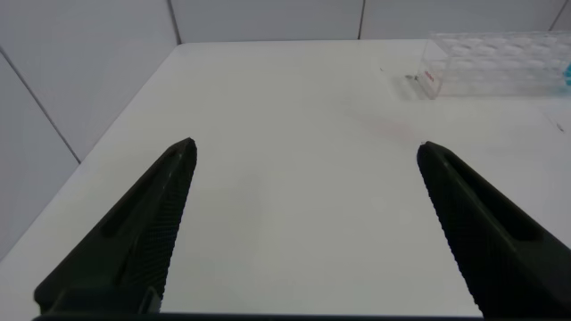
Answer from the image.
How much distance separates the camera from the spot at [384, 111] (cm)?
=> 41.3 cm
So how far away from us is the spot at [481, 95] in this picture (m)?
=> 0.439 m
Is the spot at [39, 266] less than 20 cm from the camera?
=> No
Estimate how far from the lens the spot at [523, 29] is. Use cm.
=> 60.6 cm
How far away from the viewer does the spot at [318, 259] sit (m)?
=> 0.249 m
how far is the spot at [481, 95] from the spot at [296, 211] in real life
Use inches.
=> 14.3 in
